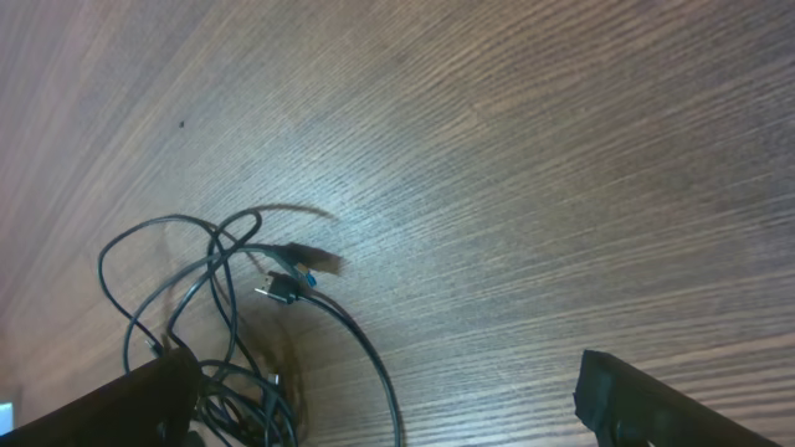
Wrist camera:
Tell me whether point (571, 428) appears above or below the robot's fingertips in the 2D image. Point (571, 428) appears below the robot's fingertips in the 2D image.
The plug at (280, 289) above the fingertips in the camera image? Yes.
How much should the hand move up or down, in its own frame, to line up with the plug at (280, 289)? Go 0.077 meters down.
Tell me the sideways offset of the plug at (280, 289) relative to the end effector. About 0.075 meters to the left, I think.
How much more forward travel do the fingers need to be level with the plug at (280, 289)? Something like 0.147 meters.
